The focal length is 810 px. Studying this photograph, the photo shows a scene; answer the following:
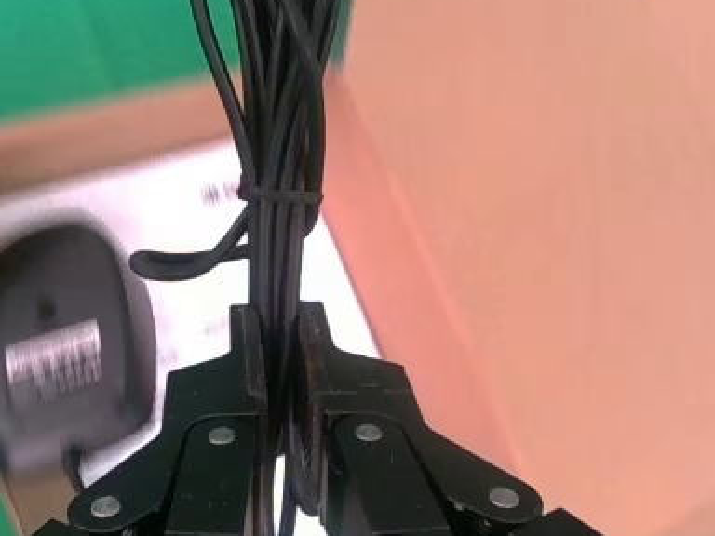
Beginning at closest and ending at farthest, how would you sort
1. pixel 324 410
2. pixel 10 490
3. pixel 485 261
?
pixel 324 410 → pixel 10 490 → pixel 485 261

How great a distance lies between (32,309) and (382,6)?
20.3cm

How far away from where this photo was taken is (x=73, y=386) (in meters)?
0.258

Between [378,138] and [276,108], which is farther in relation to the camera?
[378,138]

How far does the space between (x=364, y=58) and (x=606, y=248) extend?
0.465 ft

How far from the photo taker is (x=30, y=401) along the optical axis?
0.824 feet

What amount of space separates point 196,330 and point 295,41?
20.7 centimetres

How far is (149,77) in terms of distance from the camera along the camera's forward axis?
0.360 metres

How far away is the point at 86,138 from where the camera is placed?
0.312 metres

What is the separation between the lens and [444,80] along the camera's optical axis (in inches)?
14.57

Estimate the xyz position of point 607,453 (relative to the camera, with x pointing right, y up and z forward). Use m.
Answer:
(0.108, -0.082, 0.372)

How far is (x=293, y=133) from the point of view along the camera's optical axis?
14.3 cm

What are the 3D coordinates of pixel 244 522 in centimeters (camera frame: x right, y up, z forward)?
(-1.4, -3.0, 9.5)

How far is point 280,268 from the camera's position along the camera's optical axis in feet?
0.482

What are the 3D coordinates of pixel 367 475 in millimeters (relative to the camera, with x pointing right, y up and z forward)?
(1, -27, 105)

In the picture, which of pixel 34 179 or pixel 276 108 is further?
pixel 34 179

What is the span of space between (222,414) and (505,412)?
0.242 meters

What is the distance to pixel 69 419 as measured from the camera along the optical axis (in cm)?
25.5

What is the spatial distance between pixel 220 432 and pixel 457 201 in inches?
9.95

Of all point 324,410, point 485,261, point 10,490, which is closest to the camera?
point 324,410

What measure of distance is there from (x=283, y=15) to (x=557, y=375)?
10.29 inches

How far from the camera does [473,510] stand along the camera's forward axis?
102mm

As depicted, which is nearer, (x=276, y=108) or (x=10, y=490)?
(x=276, y=108)
